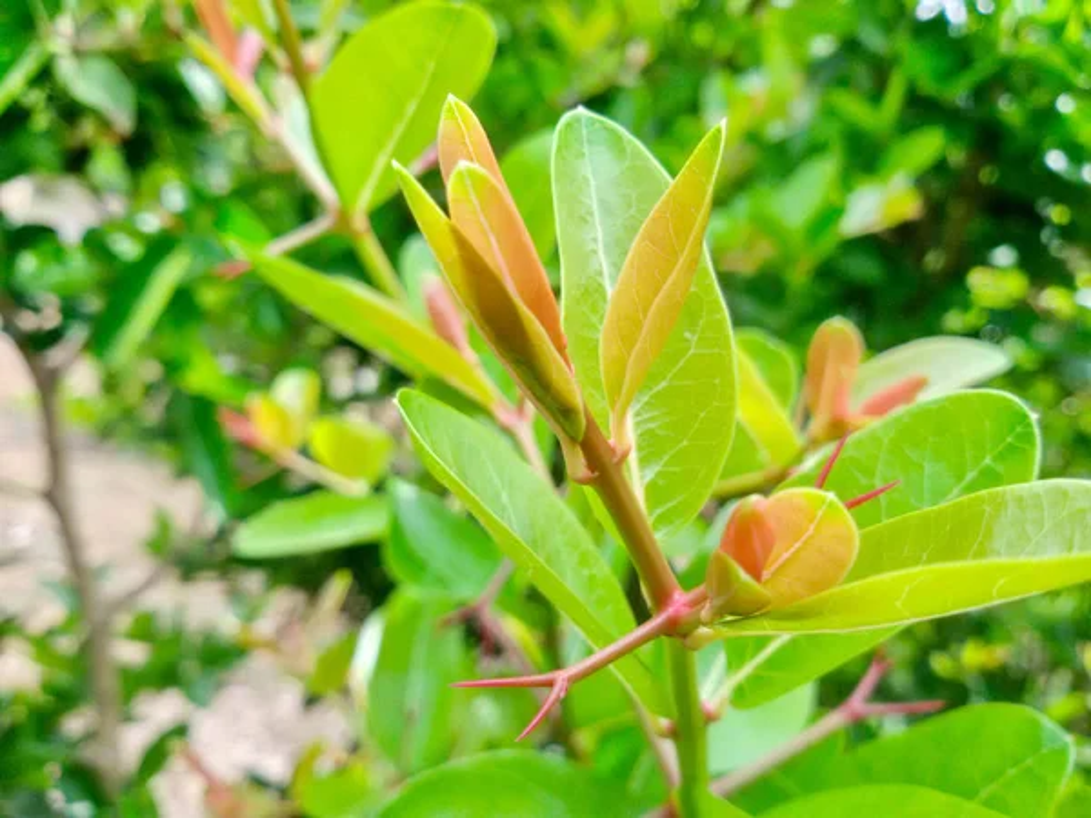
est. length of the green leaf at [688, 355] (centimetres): 5.5
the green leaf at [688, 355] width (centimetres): 2.0
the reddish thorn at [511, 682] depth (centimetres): 12.8
